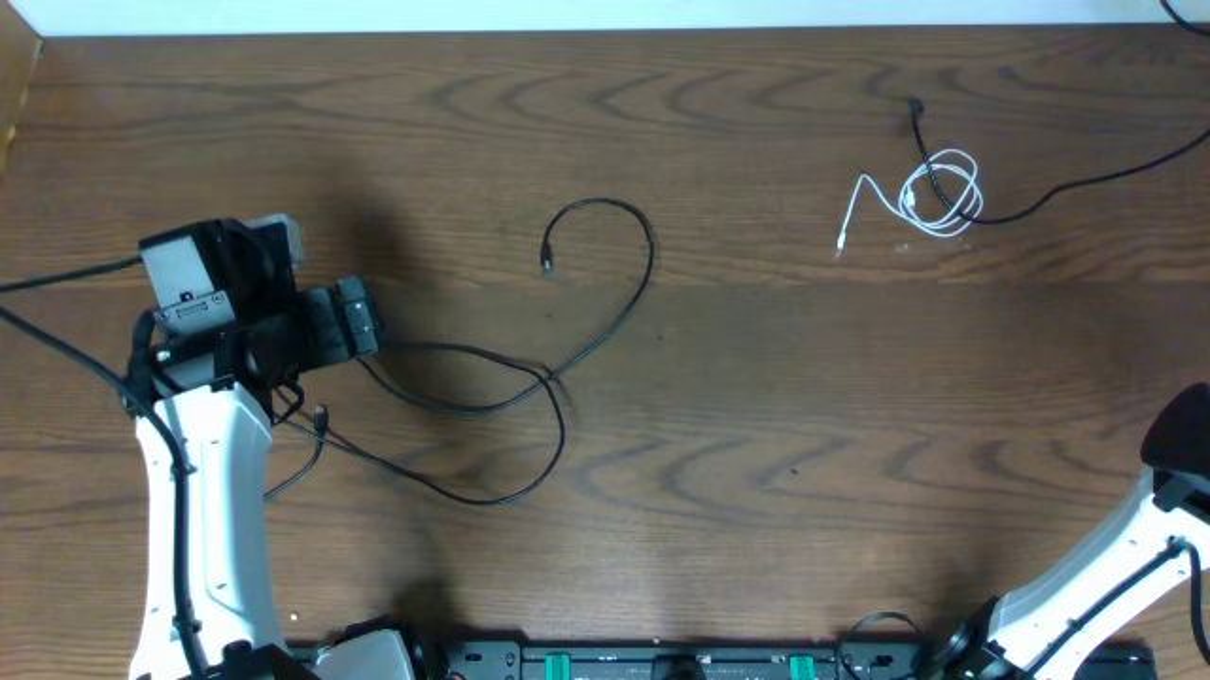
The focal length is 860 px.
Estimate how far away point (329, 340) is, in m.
0.711
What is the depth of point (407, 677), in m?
0.682
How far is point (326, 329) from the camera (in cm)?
70.9
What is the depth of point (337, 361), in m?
0.714
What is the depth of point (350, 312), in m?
0.726
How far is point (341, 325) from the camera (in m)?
0.709
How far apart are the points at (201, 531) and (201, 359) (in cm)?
12.2
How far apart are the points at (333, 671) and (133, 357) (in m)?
0.246
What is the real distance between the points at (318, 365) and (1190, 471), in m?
0.615
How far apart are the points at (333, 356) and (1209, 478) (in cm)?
60.8
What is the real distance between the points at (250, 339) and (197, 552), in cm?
15.6
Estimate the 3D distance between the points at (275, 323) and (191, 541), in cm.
23.8
